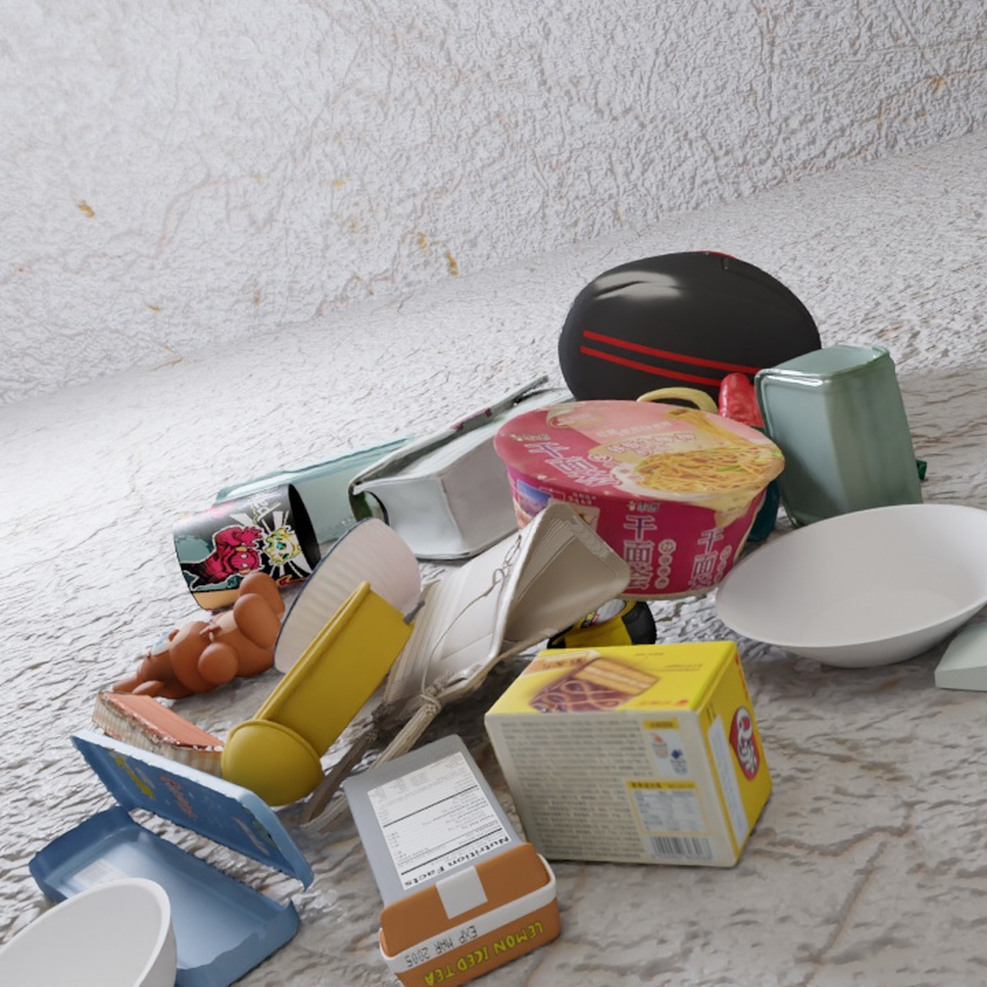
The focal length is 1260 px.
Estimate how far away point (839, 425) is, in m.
0.81
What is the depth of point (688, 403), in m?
0.91
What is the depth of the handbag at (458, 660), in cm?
69.9
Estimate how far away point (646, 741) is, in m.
0.55
